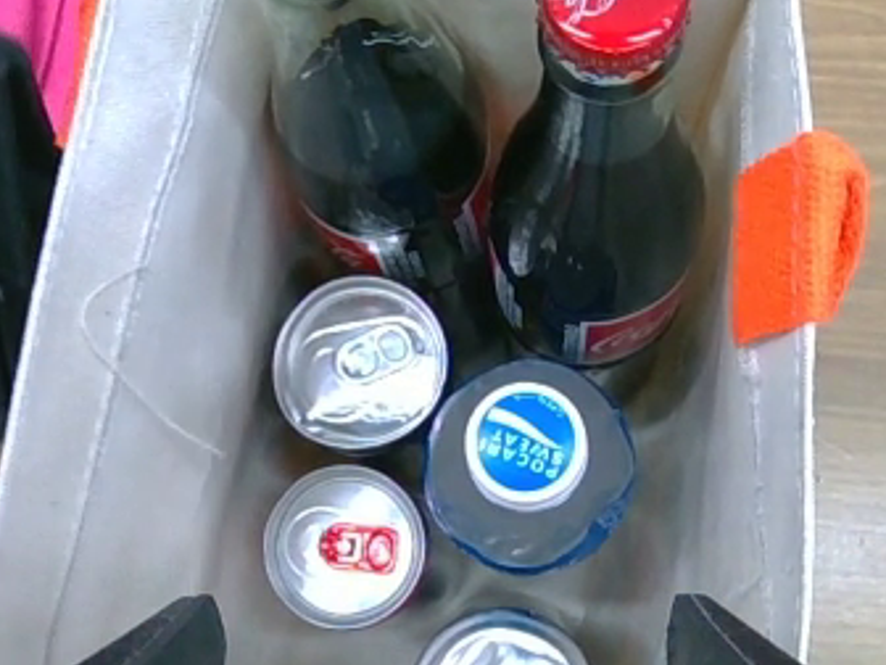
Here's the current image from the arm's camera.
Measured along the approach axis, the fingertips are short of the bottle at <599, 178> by 4.7 inches.
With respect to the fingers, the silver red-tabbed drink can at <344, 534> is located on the left.
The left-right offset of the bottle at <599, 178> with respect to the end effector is 1.3 inches to the right.
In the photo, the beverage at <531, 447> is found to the right of the gripper.
